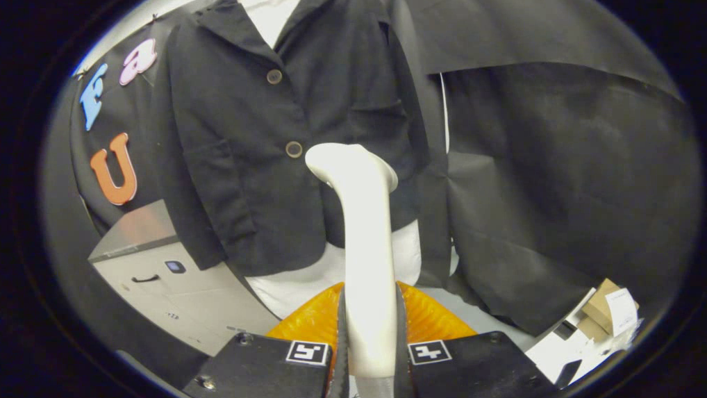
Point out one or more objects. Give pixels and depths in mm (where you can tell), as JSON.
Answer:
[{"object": "white shirt", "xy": [271, 7]}, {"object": "black jacket", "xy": [284, 137], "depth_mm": 289}, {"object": "light grey cabinet", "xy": [167, 275]}, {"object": "white garment steamer", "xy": [367, 247], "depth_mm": 128}]

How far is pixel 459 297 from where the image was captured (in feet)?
4.160

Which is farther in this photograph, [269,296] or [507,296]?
[507,296]

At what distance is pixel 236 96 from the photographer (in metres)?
0.250

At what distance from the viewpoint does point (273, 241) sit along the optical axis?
0.324 metres

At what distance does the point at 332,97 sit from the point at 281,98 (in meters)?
0.075

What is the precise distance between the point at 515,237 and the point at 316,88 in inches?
37.30

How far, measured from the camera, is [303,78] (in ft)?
0.896

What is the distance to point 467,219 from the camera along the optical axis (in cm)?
95.3

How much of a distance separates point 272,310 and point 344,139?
388mm

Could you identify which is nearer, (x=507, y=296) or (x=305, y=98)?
(x=305, y=98)

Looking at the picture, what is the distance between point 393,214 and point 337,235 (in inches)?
4.02

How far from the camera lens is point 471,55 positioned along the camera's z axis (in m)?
0.487

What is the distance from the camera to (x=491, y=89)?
555 millimetres

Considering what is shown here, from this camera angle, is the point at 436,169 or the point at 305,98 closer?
the point at 305,98

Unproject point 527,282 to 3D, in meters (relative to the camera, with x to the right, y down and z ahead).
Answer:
(0.807, 0.466, 0.742)

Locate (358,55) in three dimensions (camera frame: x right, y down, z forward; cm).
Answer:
(0.2, -25.9, 28.2)

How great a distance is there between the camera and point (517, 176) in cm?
64.2
